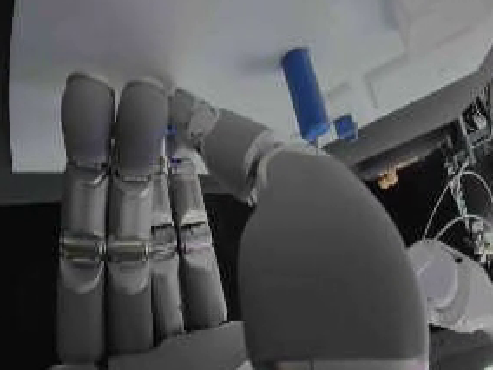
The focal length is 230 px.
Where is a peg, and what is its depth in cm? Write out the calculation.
Position in the image: (308, 92)
Edges: (293, 50), (317, 137)
Apparent size = √((317 - 293)² + (137 - 50)²) = 90 px
True size ≈ 4.0 cm
Distance = focal length · true size / apparent size = 230 · 4.0 / 90 = 10.2 cm
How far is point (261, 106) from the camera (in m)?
0.185
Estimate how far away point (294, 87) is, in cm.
11.0
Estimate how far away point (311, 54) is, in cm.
13.6
